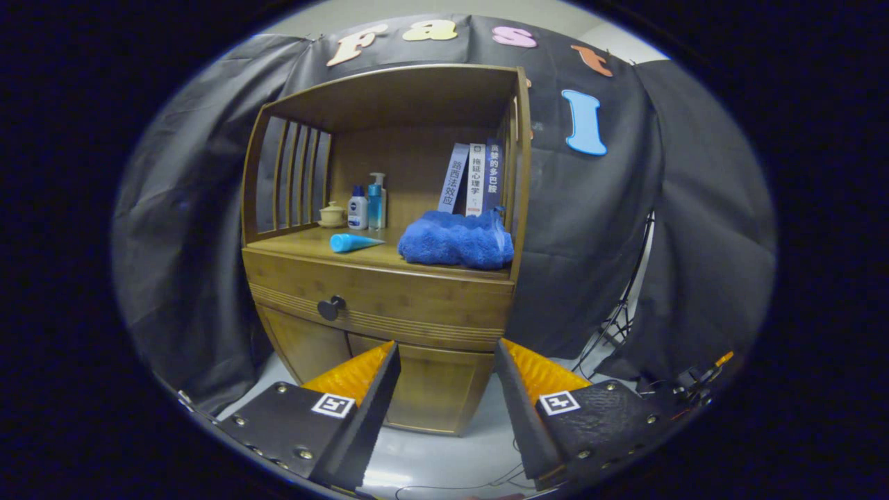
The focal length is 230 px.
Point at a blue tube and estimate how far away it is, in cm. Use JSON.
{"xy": [353, 242], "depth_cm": 37.6}
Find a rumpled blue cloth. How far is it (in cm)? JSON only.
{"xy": [457, 239], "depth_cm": 31.0}
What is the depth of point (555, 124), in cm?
55.3
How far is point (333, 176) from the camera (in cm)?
64.0
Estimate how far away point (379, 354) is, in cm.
12.1
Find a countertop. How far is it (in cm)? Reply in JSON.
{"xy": [312, 244], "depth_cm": 41.5}
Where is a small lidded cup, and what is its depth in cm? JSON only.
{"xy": [331, 216], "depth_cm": 58.9}
